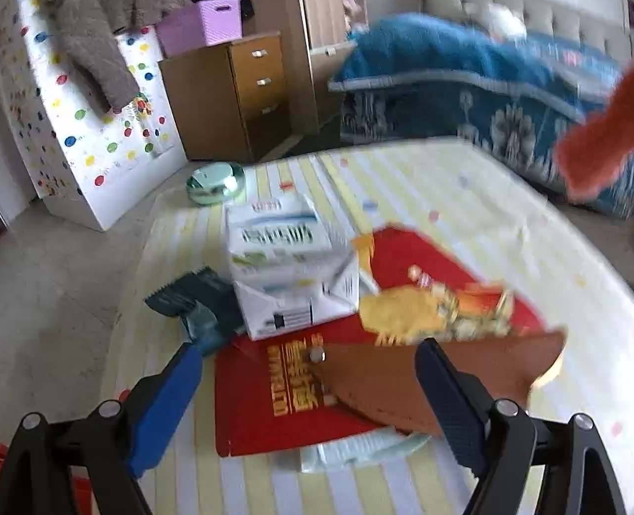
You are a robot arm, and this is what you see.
<question>distance from camera to the point at (53,302)?</question>
<answer>837 mm, roughly.</answer>
<question>What's the range from the camera to the green round tin at (214,177)?</question>
<answer>313 mm, roughly.</answer>
<question>Roughly how far is the point at (91,70) from the white milk carton at (288,264) in the actual scene?</question>
<answer>About 1169 mm.</answer>
<question>Which of the dark teal wrapper at (199,304) and the red packet at (299,393) is at the greater distance from the camera?</question>
<answer>The farther one is the dark teal wrapper.</answer>
<question>What distance separates the point at (91,70) from the camera?</question>
<answer>Around 709 mm.</answer>
<question>Compared with the point at (431,196), is the yellow snack wrapper at (428,314) farther from the camera?</question>
<answer>no</answer>
<question>How far back from the lens is the white milk carton at (288,264)?</question>
<answer>153 mm.</answer>
<question>Which is the more distant of the point at (363,68) and the point at (414,481)?</question>
<answer>The point at (363,68) is further.</answer>
